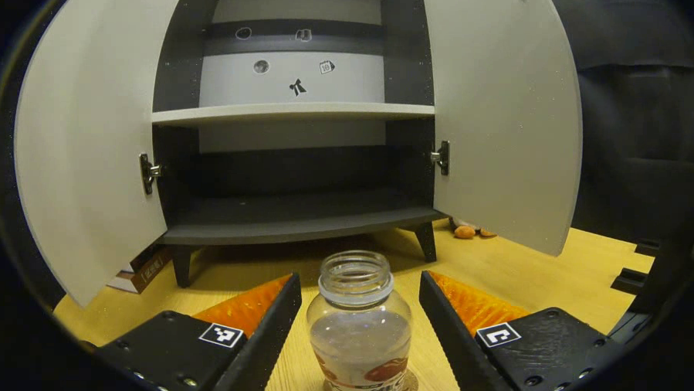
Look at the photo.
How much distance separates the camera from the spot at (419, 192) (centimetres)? 45.9 centimetres
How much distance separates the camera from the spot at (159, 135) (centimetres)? 28.9 centimetres
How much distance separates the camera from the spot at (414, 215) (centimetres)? 39.9 centimetres
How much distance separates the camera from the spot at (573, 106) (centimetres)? 14.2 centimetres
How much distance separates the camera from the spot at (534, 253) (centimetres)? 41.0 centimetres
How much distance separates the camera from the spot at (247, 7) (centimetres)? 42.2 centimetres
